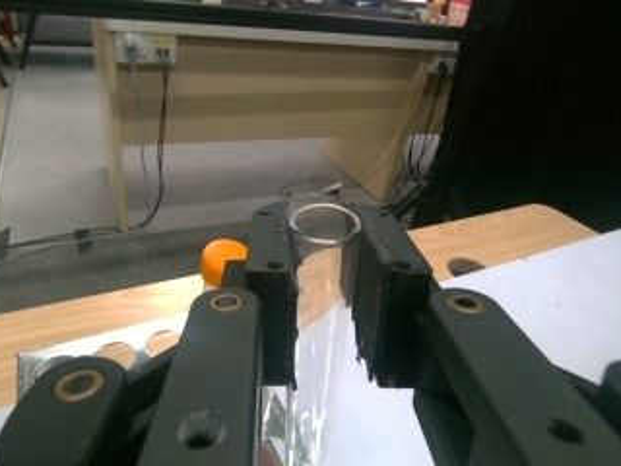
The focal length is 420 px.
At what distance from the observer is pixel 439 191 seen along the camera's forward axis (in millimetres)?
1521

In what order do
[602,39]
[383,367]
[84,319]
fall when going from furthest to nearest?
[602,39]
[84,319]
[383,367]

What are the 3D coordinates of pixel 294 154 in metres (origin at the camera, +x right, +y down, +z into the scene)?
(-0.096, -0.435, 2.329)

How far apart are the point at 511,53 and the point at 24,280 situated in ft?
5.344

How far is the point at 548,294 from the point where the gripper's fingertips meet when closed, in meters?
0.381

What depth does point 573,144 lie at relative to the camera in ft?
4.060

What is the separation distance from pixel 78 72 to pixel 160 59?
2.446 meters

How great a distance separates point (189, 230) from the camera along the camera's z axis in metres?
1.571

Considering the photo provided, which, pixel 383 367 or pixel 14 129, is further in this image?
pixel 14 129

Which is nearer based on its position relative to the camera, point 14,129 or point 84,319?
point 84,319

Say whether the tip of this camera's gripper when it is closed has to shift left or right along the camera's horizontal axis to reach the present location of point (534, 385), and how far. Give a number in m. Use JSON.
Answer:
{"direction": "right", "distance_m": 0.028}

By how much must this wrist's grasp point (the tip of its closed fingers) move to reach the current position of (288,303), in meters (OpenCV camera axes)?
(-0.005, 0.007, -0.033)

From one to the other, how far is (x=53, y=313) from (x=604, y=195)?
1324 mm

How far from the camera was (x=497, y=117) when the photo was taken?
1405 millimetres

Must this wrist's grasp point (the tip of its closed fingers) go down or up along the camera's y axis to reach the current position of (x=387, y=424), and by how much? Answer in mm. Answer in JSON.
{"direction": "down", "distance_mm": 113}

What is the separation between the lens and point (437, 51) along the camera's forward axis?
1698 mm

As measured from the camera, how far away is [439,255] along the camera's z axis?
478 mm

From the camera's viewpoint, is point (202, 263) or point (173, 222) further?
point (173, 222)

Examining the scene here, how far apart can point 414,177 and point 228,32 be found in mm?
1052

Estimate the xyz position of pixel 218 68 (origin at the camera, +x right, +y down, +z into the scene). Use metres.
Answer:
(-0.301, -0.533, 1.341)

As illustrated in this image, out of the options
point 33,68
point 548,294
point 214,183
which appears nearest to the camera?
point 548,294

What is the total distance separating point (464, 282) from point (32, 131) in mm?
2426

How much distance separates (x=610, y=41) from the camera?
3.665 ft

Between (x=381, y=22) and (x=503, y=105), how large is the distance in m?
0.527

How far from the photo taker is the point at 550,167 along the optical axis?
4.277 feet

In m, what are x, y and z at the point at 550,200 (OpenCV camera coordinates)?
(0.711, -0.096, 1.315)

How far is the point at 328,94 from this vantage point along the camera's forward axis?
1598mm
